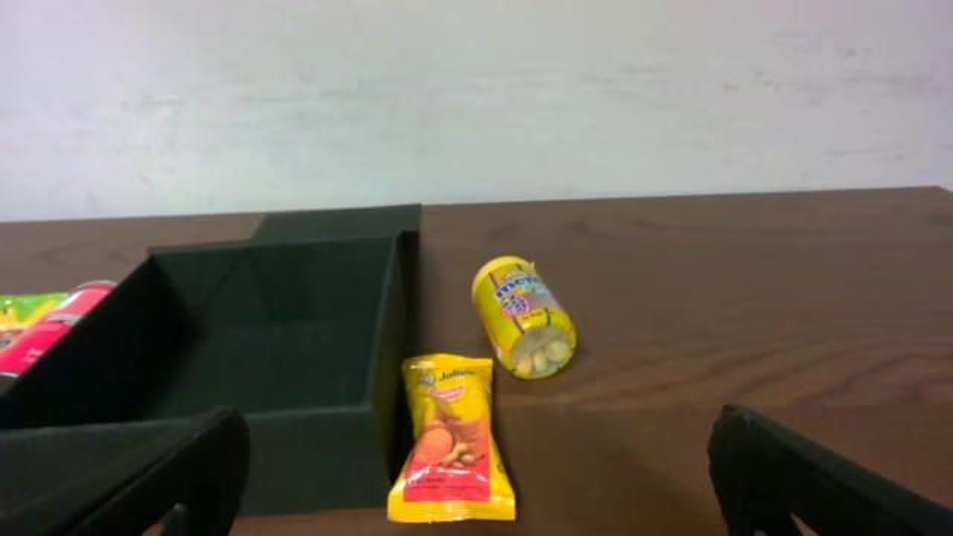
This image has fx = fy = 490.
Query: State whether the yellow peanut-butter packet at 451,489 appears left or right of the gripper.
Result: left
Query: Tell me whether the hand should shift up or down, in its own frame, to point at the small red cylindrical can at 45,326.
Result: down
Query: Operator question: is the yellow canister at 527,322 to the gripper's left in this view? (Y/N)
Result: N
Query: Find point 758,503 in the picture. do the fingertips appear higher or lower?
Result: higher
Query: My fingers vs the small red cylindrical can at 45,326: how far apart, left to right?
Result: 28.6 centimeters left
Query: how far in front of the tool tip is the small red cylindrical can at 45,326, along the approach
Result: 20.0 centimeters
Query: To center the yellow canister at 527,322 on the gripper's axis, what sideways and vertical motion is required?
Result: 3.5 centimeters right and 9.2 centimeters down
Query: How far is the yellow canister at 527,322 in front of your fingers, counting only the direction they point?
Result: 19.8 centimeters
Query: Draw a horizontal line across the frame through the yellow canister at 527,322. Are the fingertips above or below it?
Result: below
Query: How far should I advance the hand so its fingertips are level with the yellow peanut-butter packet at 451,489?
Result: 10.7 centimeters
